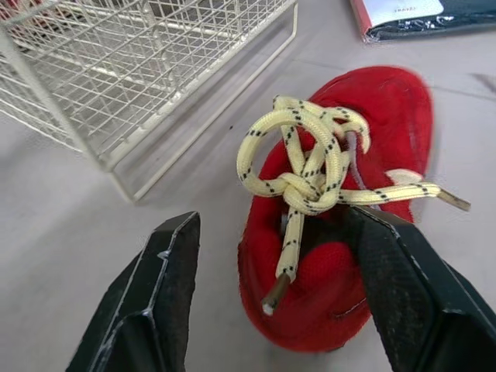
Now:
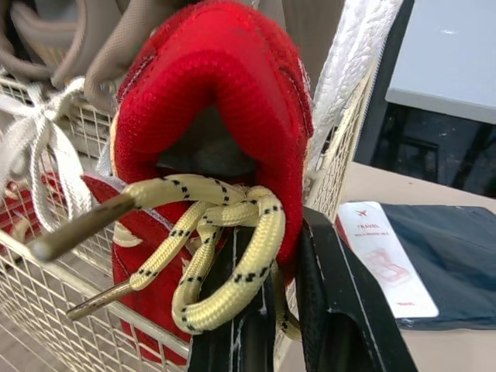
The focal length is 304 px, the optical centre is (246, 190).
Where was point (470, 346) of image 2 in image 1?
[478, 37]
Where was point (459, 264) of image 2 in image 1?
out of view
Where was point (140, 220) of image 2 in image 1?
on the gripper
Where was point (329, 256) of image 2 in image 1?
on the gripper
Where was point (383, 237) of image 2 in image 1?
out of view
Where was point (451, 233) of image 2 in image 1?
out of view
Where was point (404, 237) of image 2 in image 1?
out of view
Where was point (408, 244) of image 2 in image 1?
out of view
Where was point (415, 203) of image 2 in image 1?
out of view
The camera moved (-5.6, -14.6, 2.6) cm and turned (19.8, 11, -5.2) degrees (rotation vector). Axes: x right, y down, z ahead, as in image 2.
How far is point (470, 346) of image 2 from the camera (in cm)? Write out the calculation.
In image 1: (478, 37)
Lens distortion: too large to triangulate
Estimated depth ≈ 25.3 cm
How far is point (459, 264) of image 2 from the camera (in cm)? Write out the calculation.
In image 1: out of view, so can't triangulate
Estimated depth ≈ 31.1 cm
